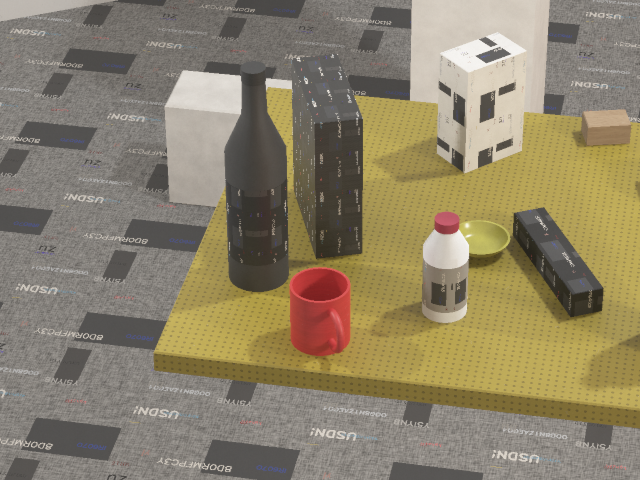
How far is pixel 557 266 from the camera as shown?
2771 millimetres

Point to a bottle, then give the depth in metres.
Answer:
(256,191), 2.706 metres

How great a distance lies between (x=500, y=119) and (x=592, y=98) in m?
2.003

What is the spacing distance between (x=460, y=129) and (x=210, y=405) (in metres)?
1.245

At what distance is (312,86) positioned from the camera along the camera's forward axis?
280.7 cm

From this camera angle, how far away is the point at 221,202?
2.959 meters

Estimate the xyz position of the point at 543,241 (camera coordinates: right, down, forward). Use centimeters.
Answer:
(28.1, 0.2, 281.6)

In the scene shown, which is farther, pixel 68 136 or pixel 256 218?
pixel 68 136

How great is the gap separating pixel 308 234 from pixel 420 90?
1.494m

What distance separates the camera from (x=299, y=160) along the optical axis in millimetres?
2896

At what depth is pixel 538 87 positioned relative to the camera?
4.469 meters

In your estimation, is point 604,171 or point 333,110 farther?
point 604,171

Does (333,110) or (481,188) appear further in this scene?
(481,188)

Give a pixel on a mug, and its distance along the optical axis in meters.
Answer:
(320, 311), 2.645 meters

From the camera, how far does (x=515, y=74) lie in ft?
9.770

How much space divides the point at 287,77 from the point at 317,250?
7.359 feet

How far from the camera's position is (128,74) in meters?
5.068

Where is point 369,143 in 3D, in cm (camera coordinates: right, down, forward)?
(6.8, -13.3, 307.8)

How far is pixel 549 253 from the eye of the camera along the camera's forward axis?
2794 mm
